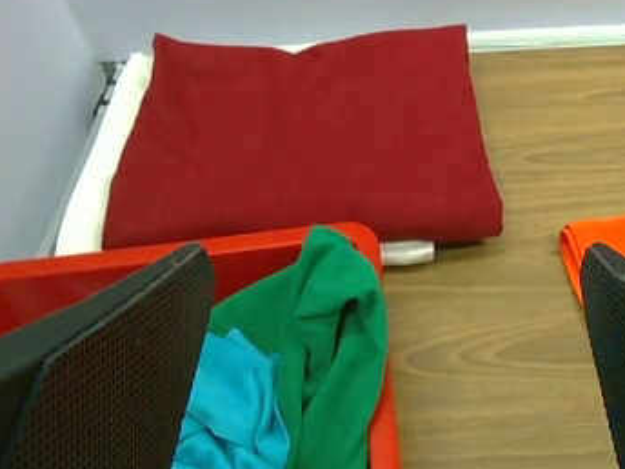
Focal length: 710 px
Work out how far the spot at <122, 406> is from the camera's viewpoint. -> 0.116 m
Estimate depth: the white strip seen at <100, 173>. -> 0.554 m
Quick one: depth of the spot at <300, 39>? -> 0.685 m
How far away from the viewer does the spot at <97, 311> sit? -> 0.113 m
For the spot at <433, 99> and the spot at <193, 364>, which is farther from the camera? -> The spot at <433, 99>
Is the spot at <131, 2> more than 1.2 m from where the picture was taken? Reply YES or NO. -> NO
